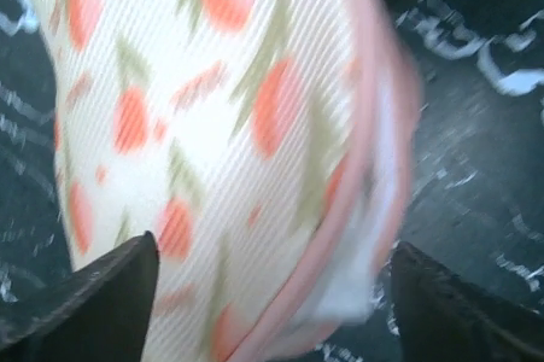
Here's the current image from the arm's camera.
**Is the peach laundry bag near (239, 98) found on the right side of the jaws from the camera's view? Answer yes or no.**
no

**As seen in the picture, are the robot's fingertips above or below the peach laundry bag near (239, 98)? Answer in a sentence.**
The robot's fingertips appear below the peach laundry bag near (239, 98) in the picture.

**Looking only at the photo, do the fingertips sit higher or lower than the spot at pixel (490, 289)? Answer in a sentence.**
The fingertips are higher in the photo.

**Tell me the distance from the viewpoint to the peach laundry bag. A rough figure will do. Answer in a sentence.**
The camera is separated from the peach laundry bag by 170 mm.

